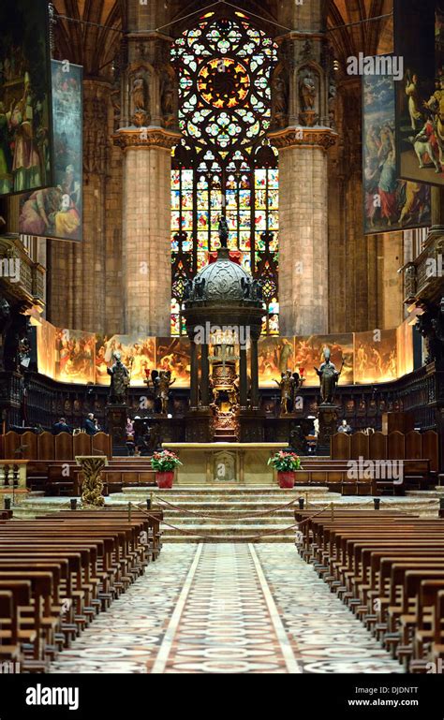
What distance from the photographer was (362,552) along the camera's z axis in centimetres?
1118

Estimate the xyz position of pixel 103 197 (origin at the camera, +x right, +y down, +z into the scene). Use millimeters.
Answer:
(-4695, -6459, 52219)

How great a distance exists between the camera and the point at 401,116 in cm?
2880

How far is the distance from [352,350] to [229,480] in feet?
56.0

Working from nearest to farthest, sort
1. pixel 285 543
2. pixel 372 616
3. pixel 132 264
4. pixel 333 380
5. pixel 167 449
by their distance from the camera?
pixel 372 616 < pixel 285 543 < pixel 167 449 < pixel 333 380 < pixel 132 264

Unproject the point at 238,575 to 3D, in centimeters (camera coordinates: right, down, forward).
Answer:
(20, 264, 1617)

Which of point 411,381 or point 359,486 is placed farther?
point 411,381

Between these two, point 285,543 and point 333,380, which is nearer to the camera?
point 285,543

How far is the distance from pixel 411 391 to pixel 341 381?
16.2ft

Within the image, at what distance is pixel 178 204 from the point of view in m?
52.1

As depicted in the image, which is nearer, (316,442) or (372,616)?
(372,616)

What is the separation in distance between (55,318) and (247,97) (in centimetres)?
1197

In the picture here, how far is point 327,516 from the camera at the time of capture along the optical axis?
1875 centimetres

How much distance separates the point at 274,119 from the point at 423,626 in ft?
126

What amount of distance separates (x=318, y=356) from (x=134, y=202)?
27.6 feet

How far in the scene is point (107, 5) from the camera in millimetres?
52156

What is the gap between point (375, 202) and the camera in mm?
34375

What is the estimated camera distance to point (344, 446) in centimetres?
3238

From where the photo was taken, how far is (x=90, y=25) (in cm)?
5191

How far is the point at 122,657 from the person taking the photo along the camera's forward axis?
9445 millimetres

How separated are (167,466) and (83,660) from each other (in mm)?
16063

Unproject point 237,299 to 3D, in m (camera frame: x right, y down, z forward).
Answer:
(0.40, -1.59, 34.31)

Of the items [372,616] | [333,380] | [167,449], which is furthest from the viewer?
[333,380]
